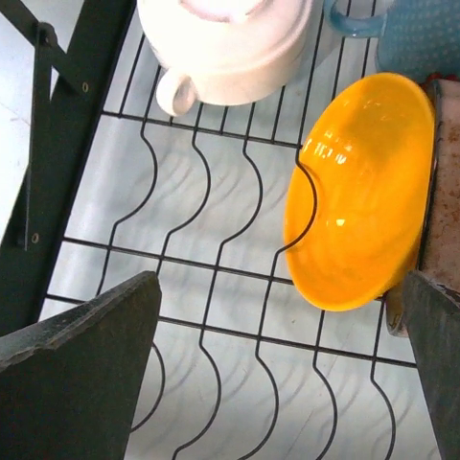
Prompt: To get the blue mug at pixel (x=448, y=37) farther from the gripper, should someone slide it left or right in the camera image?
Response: right

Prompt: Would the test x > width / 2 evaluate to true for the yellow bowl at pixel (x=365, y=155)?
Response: yes

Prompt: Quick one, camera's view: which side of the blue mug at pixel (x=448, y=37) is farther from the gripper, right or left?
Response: right

